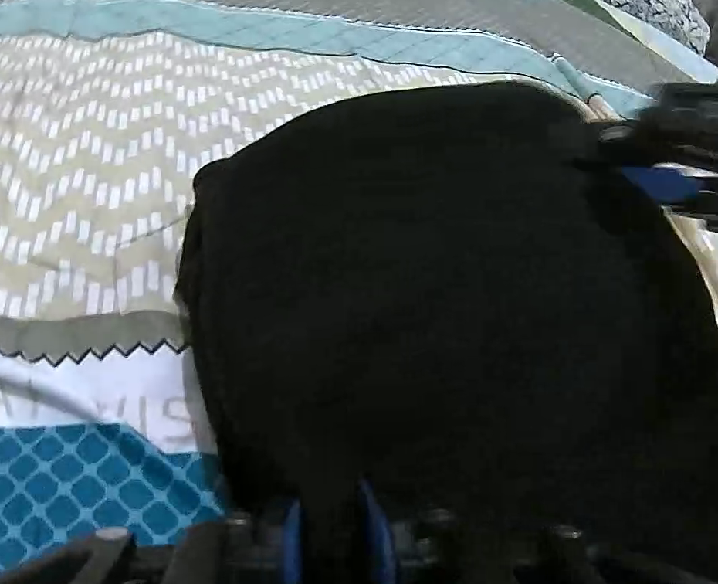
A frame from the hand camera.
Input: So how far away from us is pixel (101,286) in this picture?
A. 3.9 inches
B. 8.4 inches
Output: B
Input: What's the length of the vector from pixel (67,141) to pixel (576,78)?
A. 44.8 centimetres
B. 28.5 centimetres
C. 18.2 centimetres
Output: A
